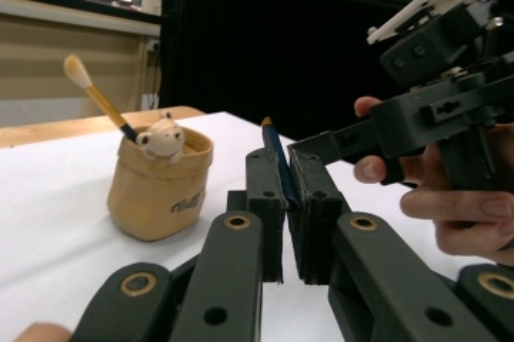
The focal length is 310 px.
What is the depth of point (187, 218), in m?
0.268
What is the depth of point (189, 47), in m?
1.435
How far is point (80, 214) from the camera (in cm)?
26.5
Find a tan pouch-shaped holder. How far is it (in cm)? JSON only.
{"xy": [156, 197], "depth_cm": 23.7}
